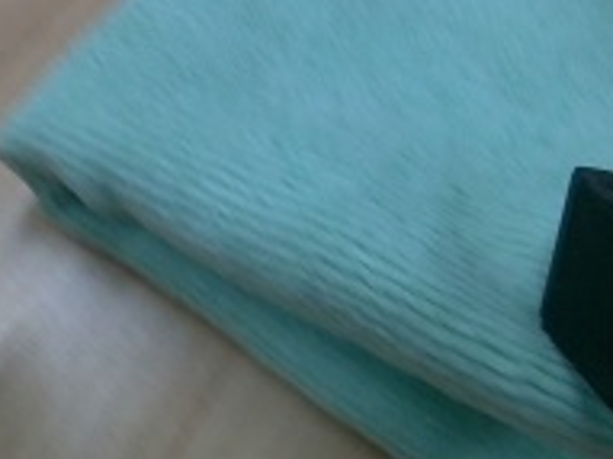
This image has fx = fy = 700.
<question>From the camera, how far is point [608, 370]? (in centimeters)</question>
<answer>8.6</answer>
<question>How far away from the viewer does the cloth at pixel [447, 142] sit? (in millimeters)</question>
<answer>116</answer>
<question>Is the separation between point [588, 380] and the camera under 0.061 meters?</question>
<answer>no</answer>
